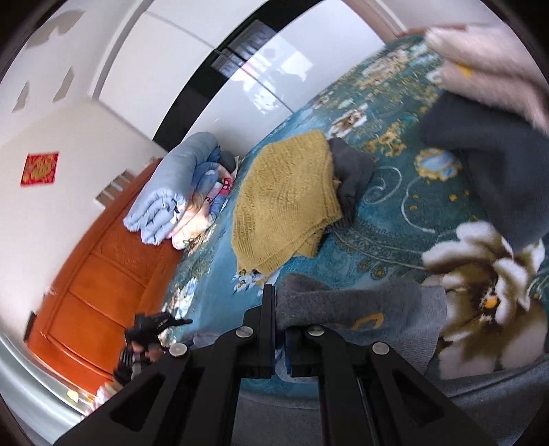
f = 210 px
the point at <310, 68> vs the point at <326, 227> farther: The point at <310, 68>
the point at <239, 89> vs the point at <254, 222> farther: The point at <239, 89>
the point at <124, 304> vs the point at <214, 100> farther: The point at <214, 100>
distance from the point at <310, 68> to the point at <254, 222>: 1470 millimetres
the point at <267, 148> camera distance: 411 millimetres
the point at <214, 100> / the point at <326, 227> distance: 1667 millimetres
